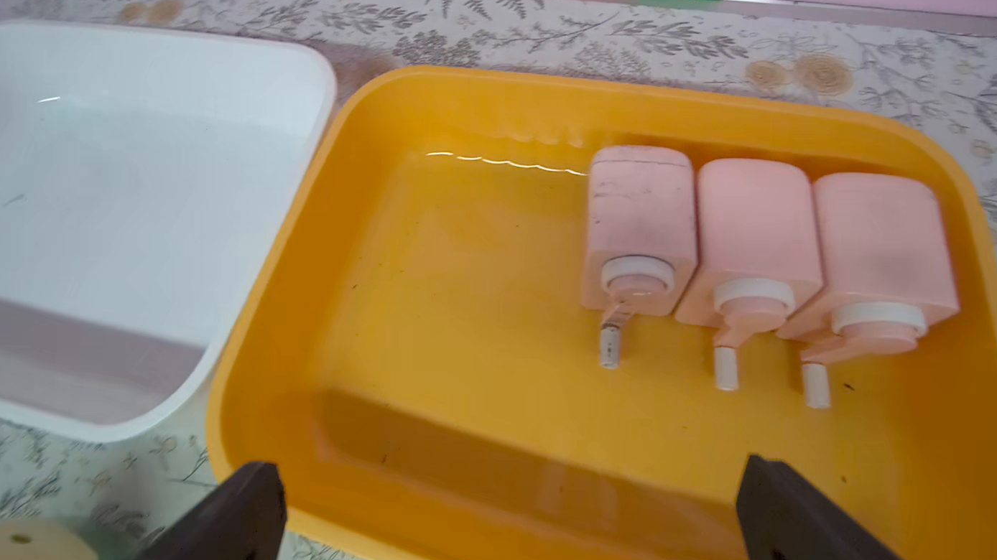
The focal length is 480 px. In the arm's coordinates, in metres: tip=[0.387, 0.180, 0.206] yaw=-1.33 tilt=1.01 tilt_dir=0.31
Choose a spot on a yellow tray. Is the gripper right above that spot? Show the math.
Yellow tray: pixel (462, 280)
Where the gripper would land: (551, 519)
Gap right in the image ≈ -0.055 m
Gap up in the image ≈ 0.129 m
Image right, in the arm's axes = (cos(yaw), sin(yaw)) = (cos(-1.33), sin(-1.33)) = (0.238, -0.971)
Image up, in the arm's axes = (-sin(yaw), cos(yaw)) = (0.971, 0.238)
Move = gap right × image right + gap up × image up = -0.055 × (0.238, -0.971) + 0.129 × (0.971, 0.238) = (0.112, 0.084) m
Goal = tip + move = (0.387, 0.180) + (0.112, 0.084) = (0.499, 0.264) m
Distance to move = √(0.112² + 0.084²) = 0.140 m
Lined up (within 0.02 m)? 0.140 ≥ 0.02, so no
